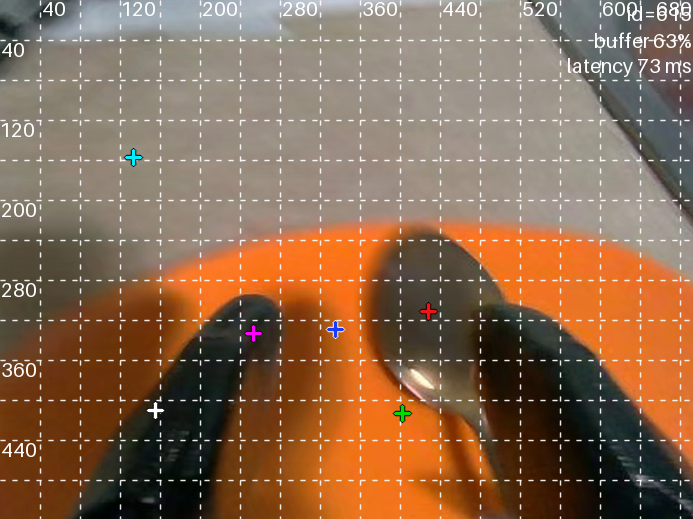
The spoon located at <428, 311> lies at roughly 17.0 cm from the camera.
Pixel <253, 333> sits 8.3 cm from the camera.
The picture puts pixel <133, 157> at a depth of 24.6 cm.
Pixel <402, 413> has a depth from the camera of 15.1 cm.
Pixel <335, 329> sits 16.9 cm from the camera.
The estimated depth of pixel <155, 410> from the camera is 6.4 cm.
